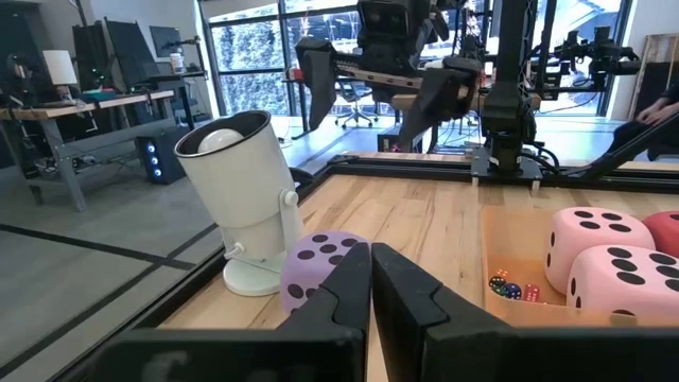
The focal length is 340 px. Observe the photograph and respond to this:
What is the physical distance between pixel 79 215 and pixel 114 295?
1.46 meters

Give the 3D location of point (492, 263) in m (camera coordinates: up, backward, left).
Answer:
(-0.087, -0.430, -0.190)

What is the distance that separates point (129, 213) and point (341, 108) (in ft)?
10.30

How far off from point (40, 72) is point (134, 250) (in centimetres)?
194.9

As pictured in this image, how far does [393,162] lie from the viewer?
0.79 metres

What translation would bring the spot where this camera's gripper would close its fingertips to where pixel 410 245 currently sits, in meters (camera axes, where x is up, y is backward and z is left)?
(-0.053, -0.378, -0.087)

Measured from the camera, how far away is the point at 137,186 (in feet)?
11.15

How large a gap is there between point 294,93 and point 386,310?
5.24 meters

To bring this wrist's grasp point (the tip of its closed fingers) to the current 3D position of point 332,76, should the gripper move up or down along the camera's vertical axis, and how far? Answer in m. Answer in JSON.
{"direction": "up", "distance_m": 0.138}

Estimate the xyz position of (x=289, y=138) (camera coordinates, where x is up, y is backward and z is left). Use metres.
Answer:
(0.732, -4.496, 0.686)

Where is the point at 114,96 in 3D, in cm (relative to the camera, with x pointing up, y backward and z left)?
(90.7, -313.2, 209.4)

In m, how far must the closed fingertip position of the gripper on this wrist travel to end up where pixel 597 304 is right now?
0.26

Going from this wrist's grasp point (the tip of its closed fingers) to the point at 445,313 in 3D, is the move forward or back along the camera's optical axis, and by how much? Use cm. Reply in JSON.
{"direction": "back", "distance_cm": 4.7}

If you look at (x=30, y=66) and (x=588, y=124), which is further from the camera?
(x=588, y=124)

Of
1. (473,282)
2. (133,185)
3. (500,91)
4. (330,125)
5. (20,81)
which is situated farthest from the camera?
(330,125)

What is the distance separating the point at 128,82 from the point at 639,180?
4.04 metres

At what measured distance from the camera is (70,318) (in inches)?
64.58

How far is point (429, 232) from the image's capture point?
0.52 m

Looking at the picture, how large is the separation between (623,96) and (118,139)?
5.17 metres

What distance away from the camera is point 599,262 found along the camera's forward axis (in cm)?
28.9

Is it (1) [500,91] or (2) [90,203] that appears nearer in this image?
(1) [500,91]

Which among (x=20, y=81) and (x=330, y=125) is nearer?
(x=20, y=81)

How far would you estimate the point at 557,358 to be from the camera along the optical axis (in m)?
0.04

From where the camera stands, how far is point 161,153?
3352 millimetres

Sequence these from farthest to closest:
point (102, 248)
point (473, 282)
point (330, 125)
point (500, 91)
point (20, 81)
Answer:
point (330, 125), point (20, 81), point (102, 248), point (500, 91), point (473, 282)

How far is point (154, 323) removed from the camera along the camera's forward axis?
1.197 feet

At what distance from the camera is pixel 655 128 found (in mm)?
559
